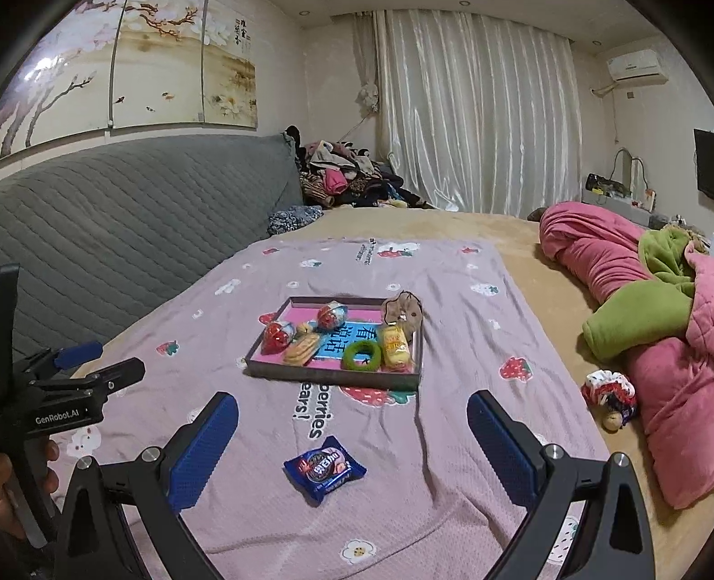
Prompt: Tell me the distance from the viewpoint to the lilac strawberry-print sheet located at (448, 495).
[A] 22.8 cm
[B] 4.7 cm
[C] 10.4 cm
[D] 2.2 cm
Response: A

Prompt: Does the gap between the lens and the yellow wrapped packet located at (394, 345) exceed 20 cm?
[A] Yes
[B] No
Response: A

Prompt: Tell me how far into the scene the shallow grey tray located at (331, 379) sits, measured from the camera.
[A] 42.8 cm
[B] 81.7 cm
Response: A

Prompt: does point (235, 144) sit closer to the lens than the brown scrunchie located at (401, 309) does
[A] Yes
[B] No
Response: B

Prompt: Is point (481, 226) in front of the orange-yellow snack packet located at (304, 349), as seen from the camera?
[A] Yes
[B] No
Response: B

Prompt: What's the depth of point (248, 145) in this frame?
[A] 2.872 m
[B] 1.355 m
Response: B

